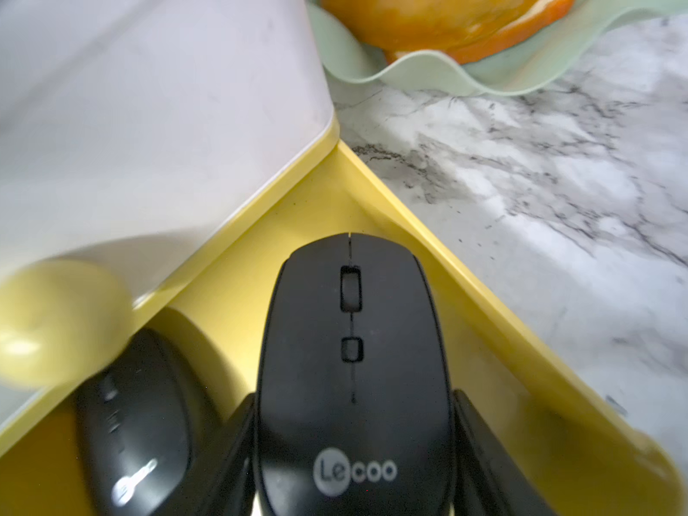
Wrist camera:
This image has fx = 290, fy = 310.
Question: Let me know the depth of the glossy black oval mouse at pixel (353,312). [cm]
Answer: 8.8

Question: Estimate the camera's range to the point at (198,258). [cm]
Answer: 10.5

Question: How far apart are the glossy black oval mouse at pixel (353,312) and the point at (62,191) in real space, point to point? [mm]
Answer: 76

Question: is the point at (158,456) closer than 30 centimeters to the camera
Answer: Yep.

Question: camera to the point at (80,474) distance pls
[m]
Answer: 0.139

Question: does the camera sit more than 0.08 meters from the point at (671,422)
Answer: Yep.

